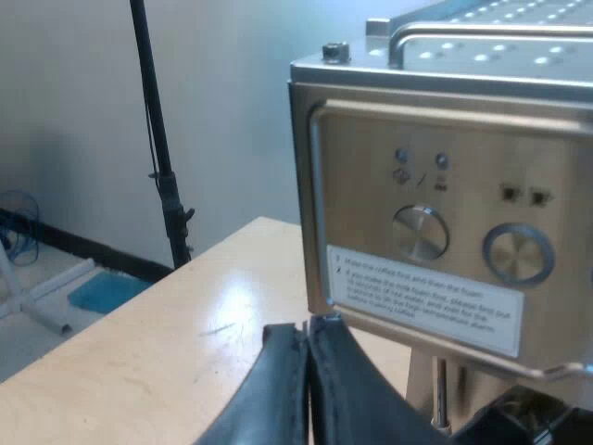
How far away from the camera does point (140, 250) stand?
2088 millimetres

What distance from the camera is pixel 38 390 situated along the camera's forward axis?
1.745 feet

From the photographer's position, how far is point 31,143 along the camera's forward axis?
85.92 inches

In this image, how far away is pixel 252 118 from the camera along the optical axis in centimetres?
145.6

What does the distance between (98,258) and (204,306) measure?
1.80 m

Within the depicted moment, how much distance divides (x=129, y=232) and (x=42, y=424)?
5.386 ft

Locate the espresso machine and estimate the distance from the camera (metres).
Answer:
(436,232), 0.177 metres

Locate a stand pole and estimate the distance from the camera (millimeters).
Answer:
(157, 148), 1231 millimeters

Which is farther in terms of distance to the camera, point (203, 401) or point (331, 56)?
point (203, 401)

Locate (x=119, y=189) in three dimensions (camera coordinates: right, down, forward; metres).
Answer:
(-0.644, -0.151, 1.981)

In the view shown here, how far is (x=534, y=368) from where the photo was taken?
0.583ft

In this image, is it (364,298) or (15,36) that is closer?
(364,298)

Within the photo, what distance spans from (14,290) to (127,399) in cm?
182.7

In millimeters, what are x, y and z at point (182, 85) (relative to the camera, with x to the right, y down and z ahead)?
(-332, -401, 1550)

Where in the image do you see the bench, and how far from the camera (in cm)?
(185, 342), 58.1 cm

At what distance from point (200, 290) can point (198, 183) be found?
3.501 ft

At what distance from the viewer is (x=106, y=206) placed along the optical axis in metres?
2.08

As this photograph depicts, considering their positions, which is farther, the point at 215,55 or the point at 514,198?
the point at 215,55

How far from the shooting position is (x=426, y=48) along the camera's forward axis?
0.18 metres

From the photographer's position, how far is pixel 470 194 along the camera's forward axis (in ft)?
0.54
